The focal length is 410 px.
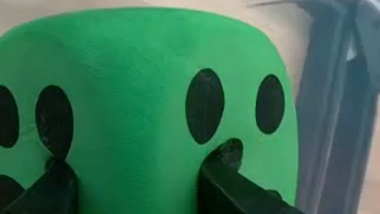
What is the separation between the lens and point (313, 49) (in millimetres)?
340

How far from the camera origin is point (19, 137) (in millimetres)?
99

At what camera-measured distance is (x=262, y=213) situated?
0.077 m

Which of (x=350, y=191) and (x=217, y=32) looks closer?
(x=217, y=32)

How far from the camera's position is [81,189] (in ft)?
0.282

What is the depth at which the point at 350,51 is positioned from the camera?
14.38 inches

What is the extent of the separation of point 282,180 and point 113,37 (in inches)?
2.73

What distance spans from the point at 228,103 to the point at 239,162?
16 millimetres

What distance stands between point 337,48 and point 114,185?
0.308 meters

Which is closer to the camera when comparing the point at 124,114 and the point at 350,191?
the point at 124,114

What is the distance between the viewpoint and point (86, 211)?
0.280ft

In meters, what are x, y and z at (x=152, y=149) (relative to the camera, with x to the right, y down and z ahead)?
(-0.008, 0.009, 0.085)

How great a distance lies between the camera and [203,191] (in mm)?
93

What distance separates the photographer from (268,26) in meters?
0.309

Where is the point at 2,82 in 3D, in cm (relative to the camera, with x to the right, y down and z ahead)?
(-4.9, -0.6, 10.2)

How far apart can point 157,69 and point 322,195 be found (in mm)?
297

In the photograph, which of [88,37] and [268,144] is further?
[268,144]
